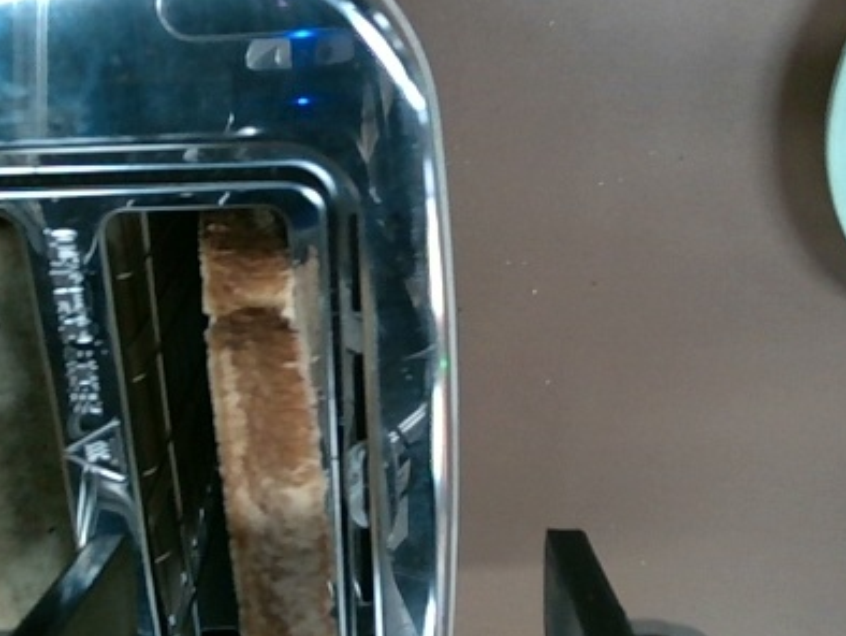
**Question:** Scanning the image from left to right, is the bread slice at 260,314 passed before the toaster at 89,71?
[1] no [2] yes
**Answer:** 1

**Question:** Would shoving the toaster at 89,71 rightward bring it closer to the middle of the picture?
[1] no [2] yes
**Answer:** 2

